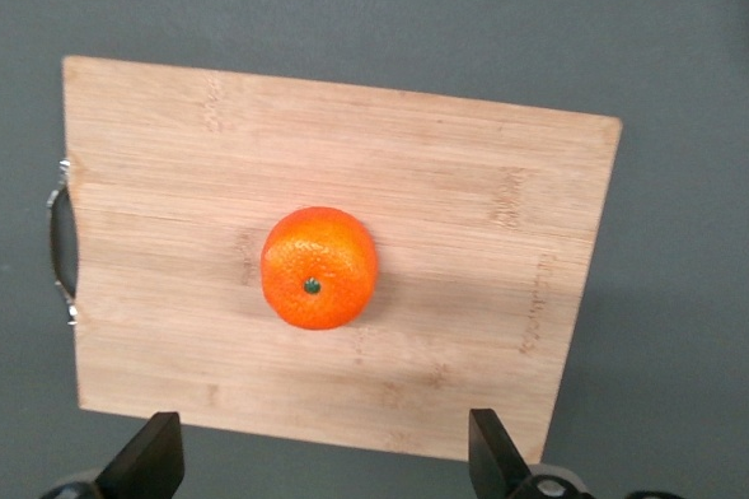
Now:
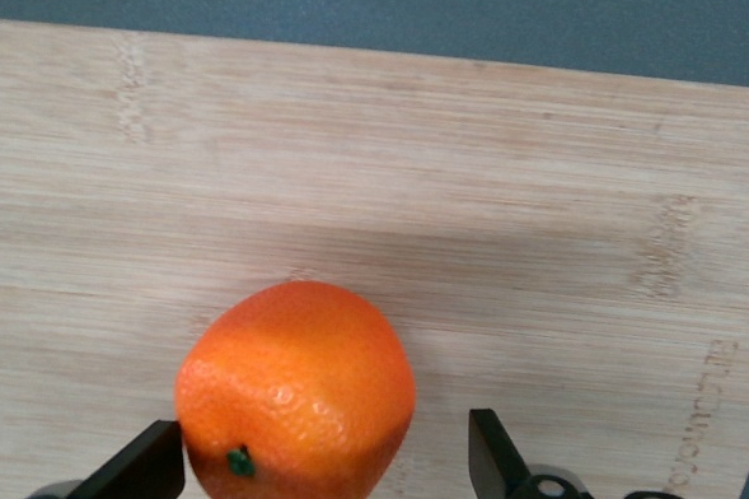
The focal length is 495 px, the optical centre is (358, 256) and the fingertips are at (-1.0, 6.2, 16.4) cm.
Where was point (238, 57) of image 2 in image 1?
[272, 86]
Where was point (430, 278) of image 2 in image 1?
[376, 212]
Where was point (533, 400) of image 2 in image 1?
[438, 290]
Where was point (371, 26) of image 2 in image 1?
[346, 70]
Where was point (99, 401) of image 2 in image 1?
[177, 288]
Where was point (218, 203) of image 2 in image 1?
[257, 166]
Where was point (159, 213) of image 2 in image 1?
[223, 171]
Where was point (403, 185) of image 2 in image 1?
[361, 158]
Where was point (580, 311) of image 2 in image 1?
[463, 234]
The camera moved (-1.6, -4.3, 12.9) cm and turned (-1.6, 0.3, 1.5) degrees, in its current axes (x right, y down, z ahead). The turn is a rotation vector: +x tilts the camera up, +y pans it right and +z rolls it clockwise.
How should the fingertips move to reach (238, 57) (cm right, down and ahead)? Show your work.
Same point in image 1: (272, 86)
Lens distortion: small
Without the rotation = (272, 86) rotated by (1.6, -0.3, -1.5) degrees = (264, 73)
Parallax in x = 264 - 238 = 26 px
Pixels from centre = 264 - 358 = -94 px
Depth = (focal length * move right - pixels from centre * move ahead) / parallax = (495 * (-1.6) - (-94) * 12.9) / 26 = (-792 - (-1212.6)) / 26 = 420.6 / 26 = 16.2 cm
Right of the camera = (x - centre x) * depth / focal length = (238 - 358) * 16.2 / 495 = -3.9 cm
Down from the camera = (y - centre y) * depth / focal length = (57 - 256) * 16.2 / 495 = -6.5 cm
From the fingertips = (right, down, depth) - fingertips = (-3.9, -6.5, 16.2) - (-1.0, 6.2, 16.4) = (-2.9, -12.7, -0.2) cm
Would closing now pinch that exact spot? no
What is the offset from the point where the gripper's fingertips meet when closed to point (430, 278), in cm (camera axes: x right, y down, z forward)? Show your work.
Same point in image 1: (376, 212)
Lens distortion: small
Without the rotation = (376, 212) rotated by (1.6, -0.3, -1.5) degrees = (372, 198)
Parallax in y = 198 - 278 = -80 px
Pixels from centre = 198 - 256 = -58 px
Depth = (focal length * move down - pixels from centre * move ahead) / parallax = (495 * (-4.3) - (-58) * 12.9) / (-80) = (-2128.5 - (-748.2)) / (-80) = -1380.3 / (-80) = 17.3 cm
Right of the camera = (x - centre x) * depth / focal length = (430 - 358) * 17.3 / 495 = 2.5 cm
Down from the camera = (y - centre y) * depth / focal length = (278 - 256) * 17.3 / 495 = 0.8 cm
From the fingertips = (right, down, depth) - fingertips = (2.5, 0.8, 17.3) - (-1.0, 6.2, 16.4) = (3.5, -5.4, 0.9) cm
Would closing now pinch that exact spot? no
